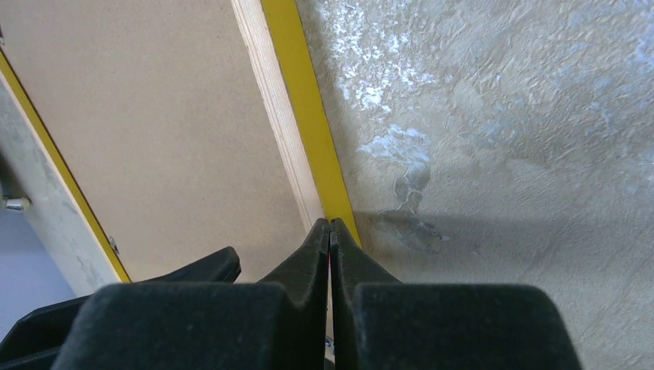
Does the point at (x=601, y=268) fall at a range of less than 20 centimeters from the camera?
Yes
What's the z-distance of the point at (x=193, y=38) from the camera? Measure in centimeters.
Approximately 16.6 centimeters
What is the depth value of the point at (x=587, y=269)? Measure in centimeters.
Approximately 11.8 centimeters
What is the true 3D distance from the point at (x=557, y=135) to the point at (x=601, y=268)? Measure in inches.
Approximately 2.0 inches
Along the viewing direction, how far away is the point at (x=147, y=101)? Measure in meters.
Approximately 0.212 meters
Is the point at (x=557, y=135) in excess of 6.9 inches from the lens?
No
